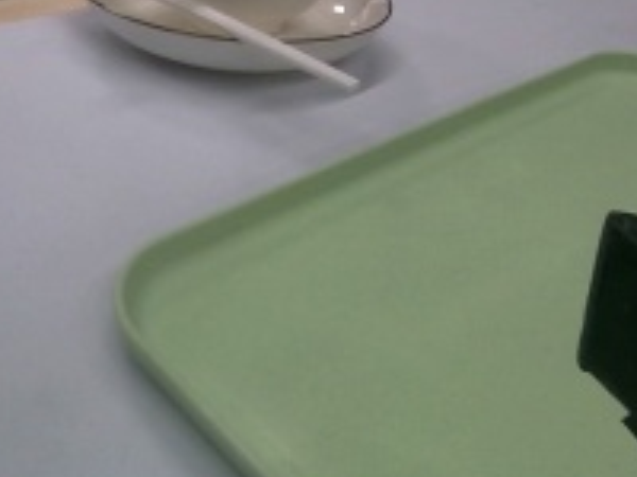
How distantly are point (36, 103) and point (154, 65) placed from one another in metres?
0.077

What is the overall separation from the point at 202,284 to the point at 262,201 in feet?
0.149

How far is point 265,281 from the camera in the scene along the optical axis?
0.232 metres

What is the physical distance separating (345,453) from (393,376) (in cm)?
3.3

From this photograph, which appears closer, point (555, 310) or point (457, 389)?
point (457, 389)

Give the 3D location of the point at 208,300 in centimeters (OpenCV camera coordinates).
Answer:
(-3.5, 2.0, 21.8)

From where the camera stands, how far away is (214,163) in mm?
292

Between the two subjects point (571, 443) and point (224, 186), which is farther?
point (224, 186)

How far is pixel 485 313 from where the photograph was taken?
24.3 cm

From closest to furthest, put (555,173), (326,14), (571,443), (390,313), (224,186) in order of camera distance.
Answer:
(571,443) → (390,313) → (224,186) → (555,173) → (326,14)

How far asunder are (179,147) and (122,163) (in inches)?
1.16

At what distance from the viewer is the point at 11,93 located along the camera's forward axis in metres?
0.312

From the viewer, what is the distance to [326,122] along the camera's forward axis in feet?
1.114

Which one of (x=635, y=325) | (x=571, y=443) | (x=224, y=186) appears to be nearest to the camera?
(x=635, y=325)

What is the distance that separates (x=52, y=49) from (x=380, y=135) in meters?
0.184

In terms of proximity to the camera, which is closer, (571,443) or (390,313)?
(571,443)

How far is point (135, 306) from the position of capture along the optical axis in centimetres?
20.5

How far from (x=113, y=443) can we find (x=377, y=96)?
0.251m

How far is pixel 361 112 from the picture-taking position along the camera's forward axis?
354 mm

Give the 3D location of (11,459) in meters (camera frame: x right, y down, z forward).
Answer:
(-0.076, 0.055, 0.163)

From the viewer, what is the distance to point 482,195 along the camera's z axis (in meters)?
0.301

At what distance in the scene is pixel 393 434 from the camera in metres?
0.195

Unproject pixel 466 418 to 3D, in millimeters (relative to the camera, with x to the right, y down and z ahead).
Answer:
(39, 49, 205)
